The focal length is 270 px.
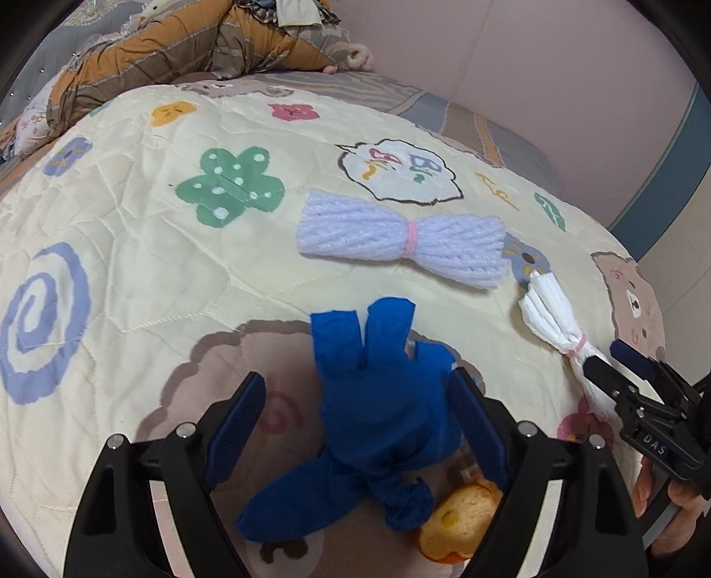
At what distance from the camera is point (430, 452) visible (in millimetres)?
99

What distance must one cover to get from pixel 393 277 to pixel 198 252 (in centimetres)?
13.5

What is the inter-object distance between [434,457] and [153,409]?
13.3 cm

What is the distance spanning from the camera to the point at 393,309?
0.152 metres

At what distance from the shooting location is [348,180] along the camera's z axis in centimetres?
23.1

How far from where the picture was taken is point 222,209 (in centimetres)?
18.3

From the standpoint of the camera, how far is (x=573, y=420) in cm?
14.9

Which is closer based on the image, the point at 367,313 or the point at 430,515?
the point at 430,515

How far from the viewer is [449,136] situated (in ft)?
1.967

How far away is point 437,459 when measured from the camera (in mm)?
100

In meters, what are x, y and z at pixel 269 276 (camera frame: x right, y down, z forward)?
(-0.054, -0.016, 0.164)

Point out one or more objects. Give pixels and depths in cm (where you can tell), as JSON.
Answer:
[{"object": "orange peel", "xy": [462, 520], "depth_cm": 9.5}, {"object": "patterned quilt", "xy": [147, 275], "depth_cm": 13.8}, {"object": "pink band", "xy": [411, 238]}, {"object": "knotted blue glove", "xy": [377, 399], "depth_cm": 11.2}, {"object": "tissue", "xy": [555, 324], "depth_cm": 17.0}]

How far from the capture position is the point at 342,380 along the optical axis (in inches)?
4.84

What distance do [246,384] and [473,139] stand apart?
875 mm

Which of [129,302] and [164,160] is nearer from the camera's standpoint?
[129,302]

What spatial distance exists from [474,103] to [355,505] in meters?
1.590

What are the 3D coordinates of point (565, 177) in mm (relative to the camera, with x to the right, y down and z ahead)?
(1162, -695, 1062)

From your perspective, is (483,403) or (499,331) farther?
(499,331)
